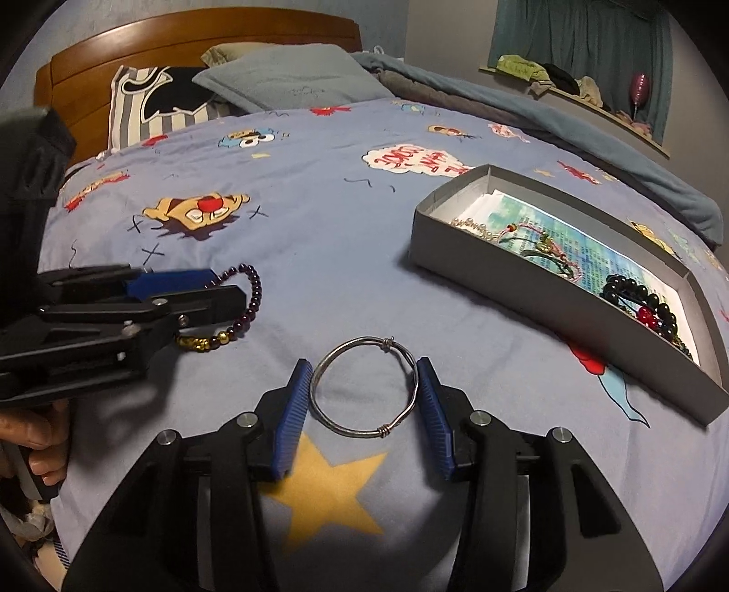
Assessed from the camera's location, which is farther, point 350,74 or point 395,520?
point 350,74

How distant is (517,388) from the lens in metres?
0.110

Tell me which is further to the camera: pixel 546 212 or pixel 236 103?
pixel 236 103

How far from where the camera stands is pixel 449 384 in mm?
115

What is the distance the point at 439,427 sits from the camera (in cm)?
8.0

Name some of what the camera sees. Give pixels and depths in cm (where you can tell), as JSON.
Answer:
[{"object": "silver wire bangle", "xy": [365, 386]}, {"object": "wooden headboard", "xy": [191, 37]}, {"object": "grey shallow box", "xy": [500, 283], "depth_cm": 14.4}, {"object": "cartoon-print sheet", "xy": [319, 218], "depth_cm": 21.6}]

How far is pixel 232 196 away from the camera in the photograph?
0.246 metres

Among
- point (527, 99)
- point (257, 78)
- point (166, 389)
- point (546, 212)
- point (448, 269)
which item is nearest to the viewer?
point (166, 389)

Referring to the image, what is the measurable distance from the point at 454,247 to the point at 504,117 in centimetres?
102.7

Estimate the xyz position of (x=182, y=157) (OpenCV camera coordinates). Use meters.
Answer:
(-0.315, -0.249, 0.374)

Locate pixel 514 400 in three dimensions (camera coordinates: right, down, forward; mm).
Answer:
(68, 45, 106)

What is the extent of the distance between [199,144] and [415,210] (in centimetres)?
49.9

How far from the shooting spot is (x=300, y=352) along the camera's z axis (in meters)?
0.126

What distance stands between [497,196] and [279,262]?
0.243m

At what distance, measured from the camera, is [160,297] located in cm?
10.0

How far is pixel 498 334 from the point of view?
0.445ft

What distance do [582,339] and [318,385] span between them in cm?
14.6

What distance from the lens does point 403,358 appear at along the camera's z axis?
12.5 centimetres
